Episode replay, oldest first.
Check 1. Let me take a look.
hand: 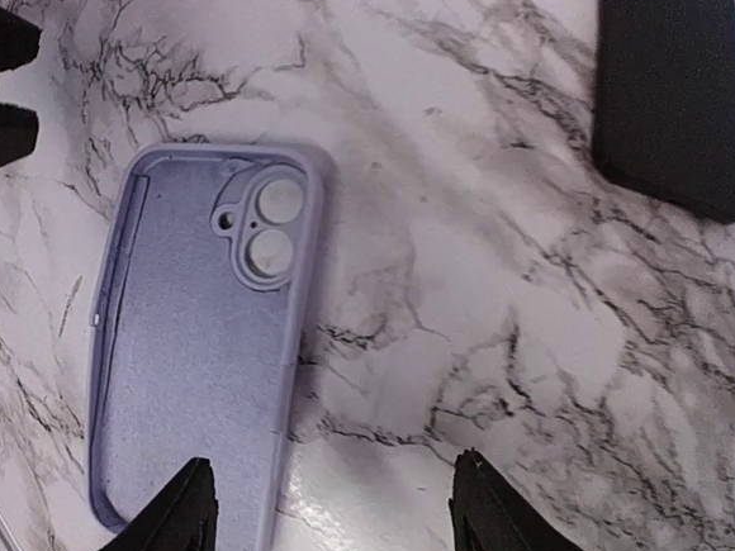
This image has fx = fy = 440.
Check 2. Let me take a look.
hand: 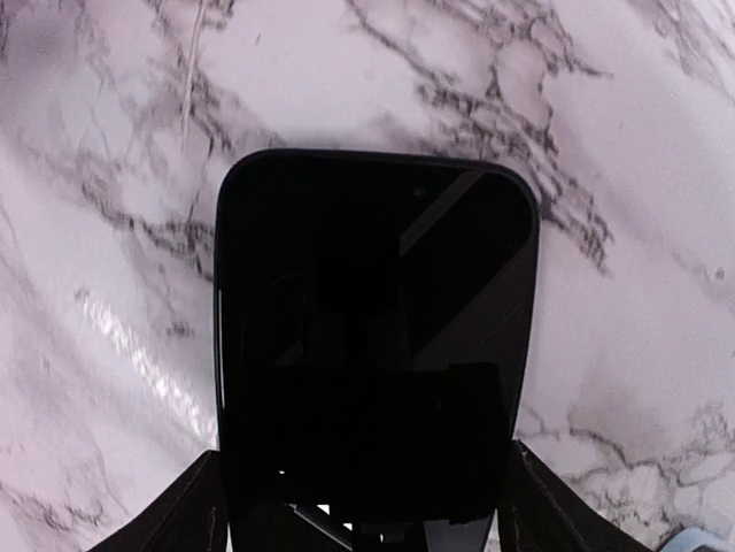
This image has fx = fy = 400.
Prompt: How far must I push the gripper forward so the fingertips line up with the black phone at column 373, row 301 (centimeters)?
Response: About 1.3 centimeters

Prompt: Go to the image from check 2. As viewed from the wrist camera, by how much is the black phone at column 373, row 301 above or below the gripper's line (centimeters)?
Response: Up 4.5 centimeters

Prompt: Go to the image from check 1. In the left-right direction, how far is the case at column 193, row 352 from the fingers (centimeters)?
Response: Left 4.8 centimeters

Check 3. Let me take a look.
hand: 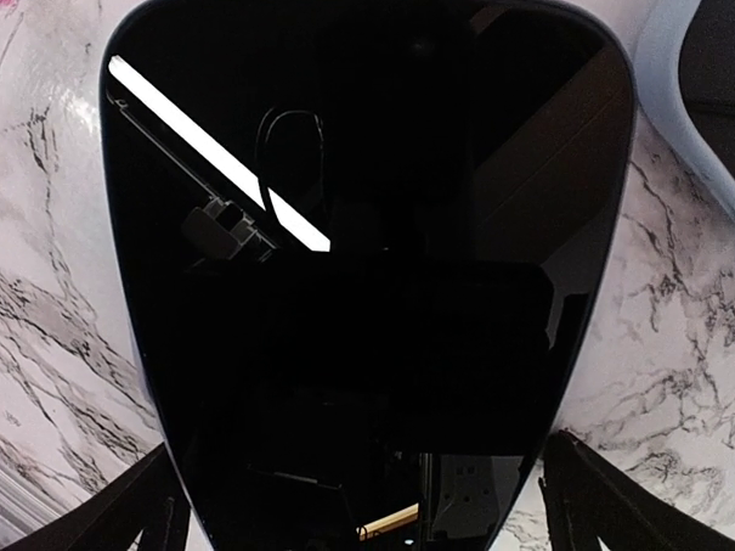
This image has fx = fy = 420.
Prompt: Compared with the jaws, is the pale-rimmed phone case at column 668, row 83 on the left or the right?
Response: Right

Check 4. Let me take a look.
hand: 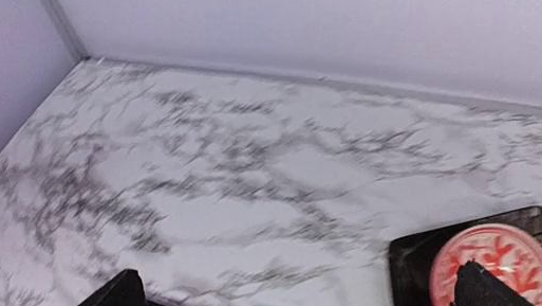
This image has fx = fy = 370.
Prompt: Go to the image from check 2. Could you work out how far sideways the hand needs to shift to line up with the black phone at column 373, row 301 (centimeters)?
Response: Right 0.2 centimeters

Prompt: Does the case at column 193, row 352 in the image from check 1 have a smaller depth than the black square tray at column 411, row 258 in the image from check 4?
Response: Yes

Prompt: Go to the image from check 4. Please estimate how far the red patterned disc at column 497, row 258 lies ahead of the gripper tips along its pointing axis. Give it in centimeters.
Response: About 14.0 centimeters

